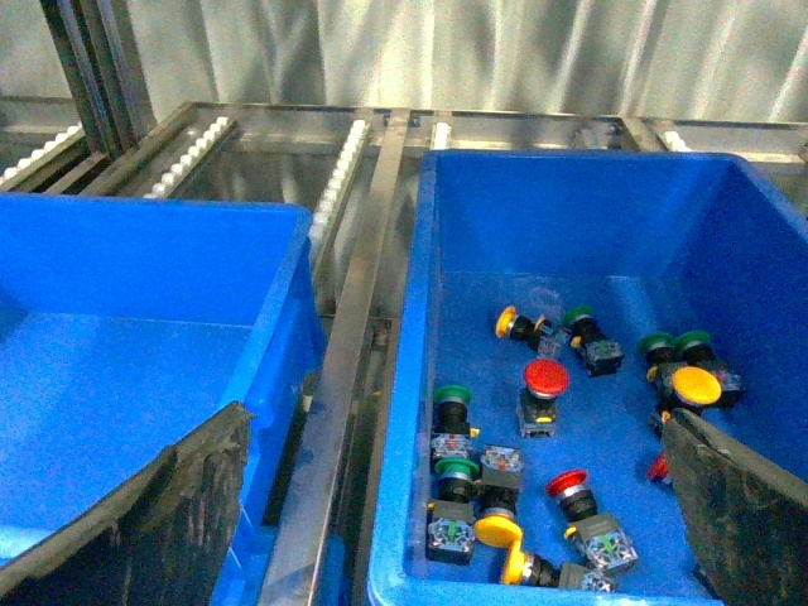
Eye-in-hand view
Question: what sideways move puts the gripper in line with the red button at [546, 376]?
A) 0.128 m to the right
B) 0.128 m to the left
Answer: A)

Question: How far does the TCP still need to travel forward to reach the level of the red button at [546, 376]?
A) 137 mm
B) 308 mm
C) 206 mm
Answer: B)

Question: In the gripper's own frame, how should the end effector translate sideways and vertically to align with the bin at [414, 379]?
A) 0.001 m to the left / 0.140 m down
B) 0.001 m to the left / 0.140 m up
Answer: A)

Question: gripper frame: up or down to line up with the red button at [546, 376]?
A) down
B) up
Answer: A)

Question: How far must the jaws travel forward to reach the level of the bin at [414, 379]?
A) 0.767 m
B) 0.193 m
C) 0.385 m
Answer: B)

